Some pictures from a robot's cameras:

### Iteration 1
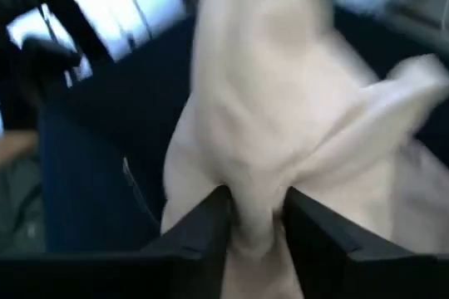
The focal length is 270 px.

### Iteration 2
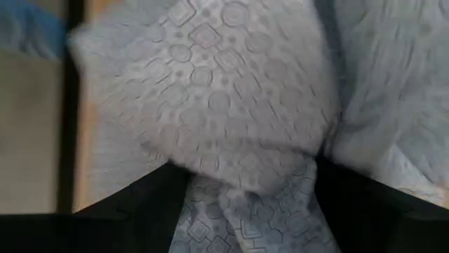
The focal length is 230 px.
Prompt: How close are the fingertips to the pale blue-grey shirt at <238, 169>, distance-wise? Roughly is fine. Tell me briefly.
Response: 21 mm from the fingertips.

